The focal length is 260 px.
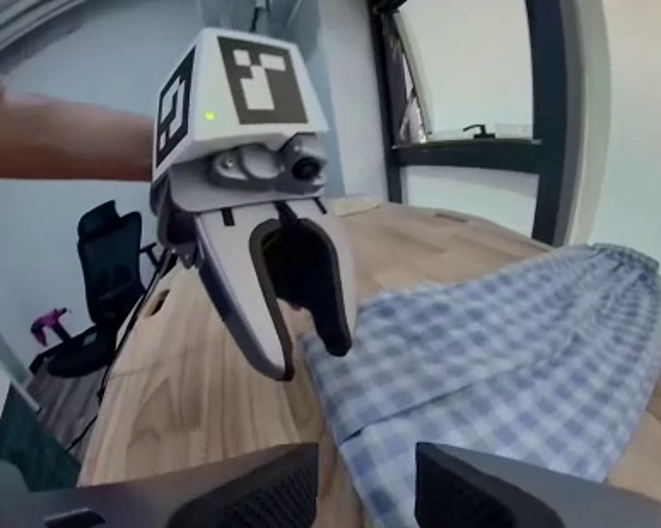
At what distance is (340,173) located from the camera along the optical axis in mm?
1366

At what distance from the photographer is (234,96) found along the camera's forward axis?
121 millimetres

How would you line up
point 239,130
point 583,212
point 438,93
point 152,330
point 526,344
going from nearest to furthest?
point 239,130 < point 526,344 < point 152,330 < point 583,212 < point 438,93

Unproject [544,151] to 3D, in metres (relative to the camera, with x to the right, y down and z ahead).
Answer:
(0.564, -0.341, 0.562)

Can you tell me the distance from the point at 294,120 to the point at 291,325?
0.700 ft

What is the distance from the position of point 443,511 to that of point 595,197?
88.6 centimetres

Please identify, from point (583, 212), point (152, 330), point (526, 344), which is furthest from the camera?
point (583, 212)

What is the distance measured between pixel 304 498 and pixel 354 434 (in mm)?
60

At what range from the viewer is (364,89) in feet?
4.044

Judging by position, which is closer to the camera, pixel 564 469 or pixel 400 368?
pixel 564 469

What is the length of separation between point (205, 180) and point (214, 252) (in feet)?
0.128

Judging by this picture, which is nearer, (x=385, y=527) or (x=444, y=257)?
(x=385, y=527)

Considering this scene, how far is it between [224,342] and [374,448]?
0.737 feet

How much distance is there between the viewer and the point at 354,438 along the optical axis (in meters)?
0.129

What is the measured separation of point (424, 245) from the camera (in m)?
0.460

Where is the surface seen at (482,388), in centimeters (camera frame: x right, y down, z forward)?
(10.4, 8.3, 14.3)

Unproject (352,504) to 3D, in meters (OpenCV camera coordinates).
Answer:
(0.009, 0.134, 0.106)

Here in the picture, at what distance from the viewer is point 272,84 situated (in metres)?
0.139

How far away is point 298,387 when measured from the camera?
0.202m

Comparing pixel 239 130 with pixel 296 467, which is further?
pixel 239 130

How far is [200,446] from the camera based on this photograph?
160 mm

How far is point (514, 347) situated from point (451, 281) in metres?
0.159

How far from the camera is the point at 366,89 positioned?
4.051 ft
